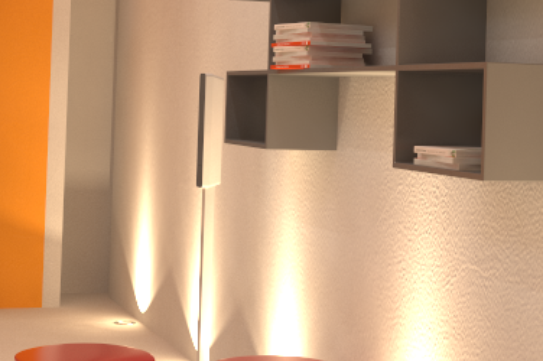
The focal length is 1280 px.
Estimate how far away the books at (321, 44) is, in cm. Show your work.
Edge pixels: (272, 44), (371, 46)
True size: about 31.3 cm
Apparent size = sqrt((371 - 272)^2 + (46 - 44)^2) = 99 px
Distance from the camera = focal length * true size / apparent size = 1280 * 31.3 / 99 = 404.7 cm
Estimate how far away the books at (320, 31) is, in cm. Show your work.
Edge pixels: (277, 30), (366, 30)
True size: about 28.5 cm
Apparent size = 366 - 277 = 89 px
Distance from the camera = focal length * true size / apparent size = 1280 * 28.5 / 89 = 409.9 cm
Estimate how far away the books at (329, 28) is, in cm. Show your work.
Edge pixels: (274, 26), (373, 28)
True size: about 31.7 cm
Apparent size = sqrt((373 - 274)^2 + (28 - 26)^2) = 99 px
Distance from the camera = focal length * true size / apparent size = 1280 * 31.7 / 99 = 409.9 cm
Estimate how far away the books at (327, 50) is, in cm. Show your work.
Edge pixels: (272, 49), (371, 49)
True size: about 31.7 cm
Apparent size = 371 - 272 = 99 px
Distance from the camera = focal length * true size / apparent size = 1280 * 31.7 / 99 = 409.9 cm
